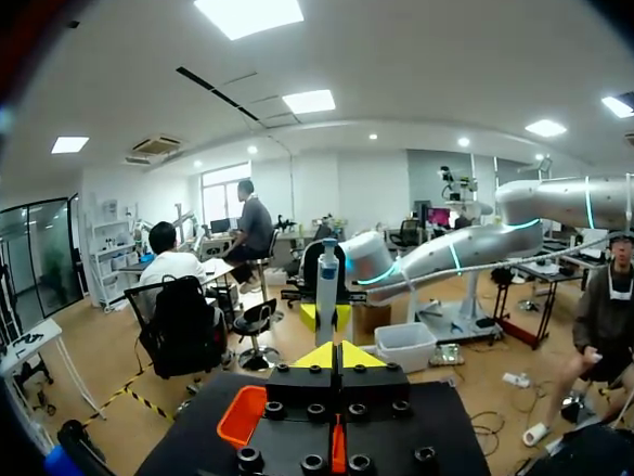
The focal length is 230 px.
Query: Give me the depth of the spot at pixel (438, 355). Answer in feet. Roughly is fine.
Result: around 5 feet
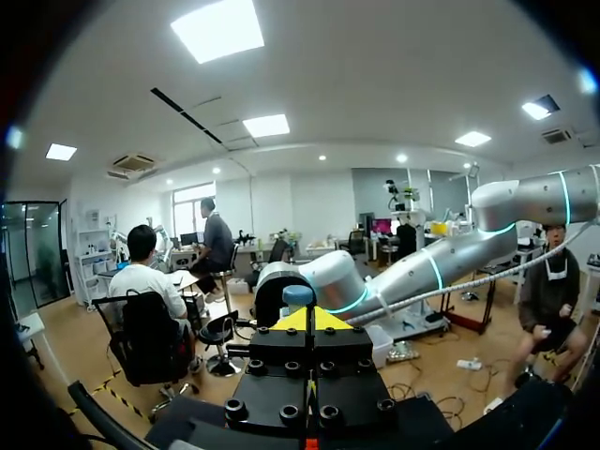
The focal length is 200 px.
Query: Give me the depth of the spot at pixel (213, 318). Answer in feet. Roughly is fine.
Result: around 8 feet
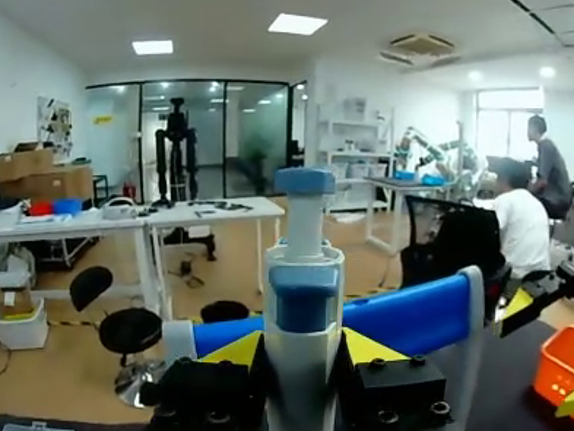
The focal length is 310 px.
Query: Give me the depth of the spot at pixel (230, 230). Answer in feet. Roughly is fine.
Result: around 13 feet
